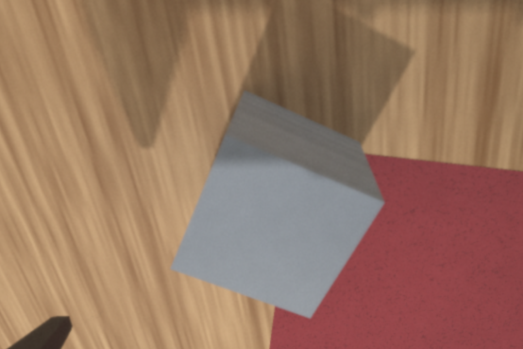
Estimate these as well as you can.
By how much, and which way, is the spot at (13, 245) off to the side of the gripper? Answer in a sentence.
The TCP must translate sideways to align with the spot at (13, 245), by 95 millimeters left.
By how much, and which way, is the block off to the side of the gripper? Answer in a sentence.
The TCP must translate sideways to align with the block, by 4 millimeters left.
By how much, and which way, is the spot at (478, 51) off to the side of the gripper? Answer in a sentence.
The TCP must translate sideways to align with the spot at (478, 51), by 47 millimeters right.
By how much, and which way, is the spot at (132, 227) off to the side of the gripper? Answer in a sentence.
The TCP must translate sideways to align with the spot at (132, 227), by 54 millimeters left.
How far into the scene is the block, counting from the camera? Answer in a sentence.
In this image, the depth of the block is roughly 88 millimeters.
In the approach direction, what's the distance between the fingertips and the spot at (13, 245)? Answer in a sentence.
Counting only the direction the gripper points, the spot at (13, 245) is ahead of the jaw tips by 42 millimeters.
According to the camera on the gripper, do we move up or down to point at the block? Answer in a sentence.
Judging by the wrist camera, the tool tip reaches alignment with the block by moving up.
